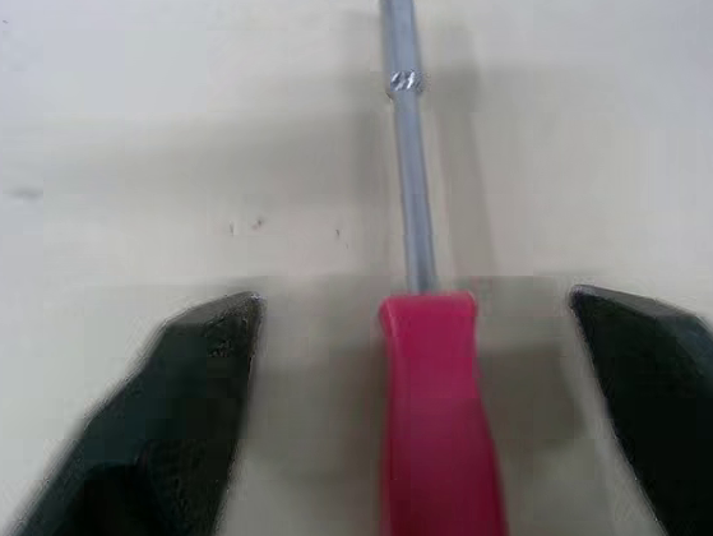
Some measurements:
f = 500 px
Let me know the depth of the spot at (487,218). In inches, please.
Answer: 4 inches
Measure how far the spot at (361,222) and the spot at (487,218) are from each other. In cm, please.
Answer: 3 centimetres
